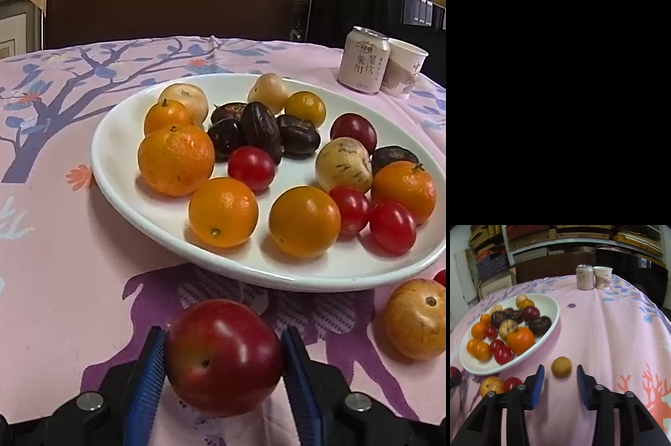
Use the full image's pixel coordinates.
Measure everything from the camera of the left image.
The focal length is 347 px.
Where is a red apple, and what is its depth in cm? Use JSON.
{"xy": [224, 357], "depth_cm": 10.0}
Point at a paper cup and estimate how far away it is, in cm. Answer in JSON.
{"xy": [402, 67], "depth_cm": 40.6}
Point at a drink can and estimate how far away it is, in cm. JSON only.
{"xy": [365, 59], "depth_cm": 39.3}
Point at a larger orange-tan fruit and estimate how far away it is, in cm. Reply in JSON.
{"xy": [420, 327], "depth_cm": 14.1}
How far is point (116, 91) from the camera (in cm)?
34.1
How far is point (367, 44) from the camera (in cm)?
37.8
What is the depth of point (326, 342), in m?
0.16
